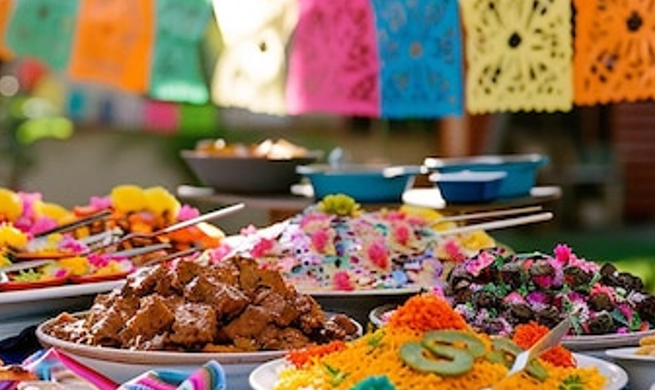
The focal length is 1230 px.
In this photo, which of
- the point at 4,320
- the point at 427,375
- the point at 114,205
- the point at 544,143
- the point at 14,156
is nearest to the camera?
the point at 427,375

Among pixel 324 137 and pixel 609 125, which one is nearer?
pixel 324 137

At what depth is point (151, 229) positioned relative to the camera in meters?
2.59

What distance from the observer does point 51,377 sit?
5.27 ft

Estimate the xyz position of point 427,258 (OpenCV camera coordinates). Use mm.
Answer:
(175, 111, 2155)

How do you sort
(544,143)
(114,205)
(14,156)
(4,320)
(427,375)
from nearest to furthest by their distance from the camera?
(427,375) < (4,320) < (114,205) < (14,156) < (544,143)

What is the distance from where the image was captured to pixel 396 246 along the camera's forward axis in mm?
2176

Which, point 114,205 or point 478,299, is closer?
point 478,299

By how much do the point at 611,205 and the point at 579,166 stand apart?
70cm

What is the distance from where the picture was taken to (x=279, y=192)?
3.27 m

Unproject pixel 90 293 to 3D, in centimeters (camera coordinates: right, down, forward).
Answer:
(-40, 17, 209)

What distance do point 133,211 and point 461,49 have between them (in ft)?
4.26

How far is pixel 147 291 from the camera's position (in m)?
1.78

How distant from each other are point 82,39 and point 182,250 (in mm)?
2315

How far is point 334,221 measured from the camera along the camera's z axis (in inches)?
87.3

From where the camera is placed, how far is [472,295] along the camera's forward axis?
1.76 meters

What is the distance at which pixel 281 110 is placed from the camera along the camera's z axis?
14.7ft

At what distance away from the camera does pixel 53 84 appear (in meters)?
10.8

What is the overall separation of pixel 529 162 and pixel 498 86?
1.67 ft

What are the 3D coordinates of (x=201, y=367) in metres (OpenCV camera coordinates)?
(-0.16, 0.22, 1.58)

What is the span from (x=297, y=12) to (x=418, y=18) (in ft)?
2.18

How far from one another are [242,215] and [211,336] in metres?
2.05

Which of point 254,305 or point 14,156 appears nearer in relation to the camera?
point 254,305
